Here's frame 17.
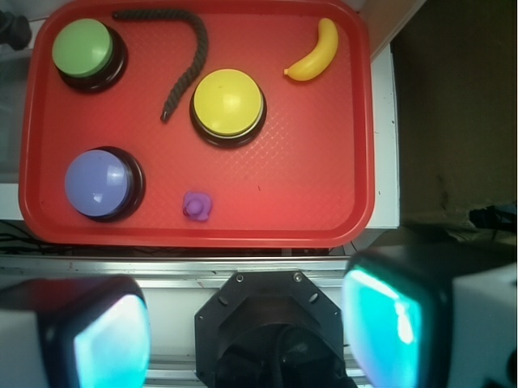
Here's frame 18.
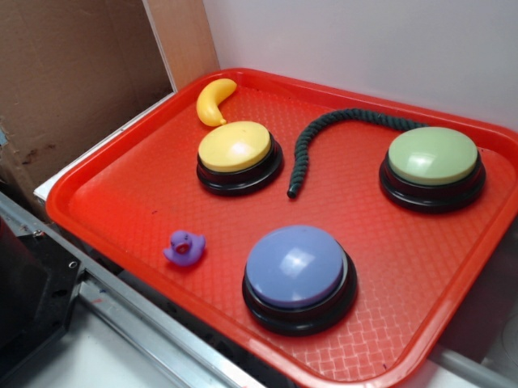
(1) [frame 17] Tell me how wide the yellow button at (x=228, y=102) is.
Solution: Looks like 2.9 in.
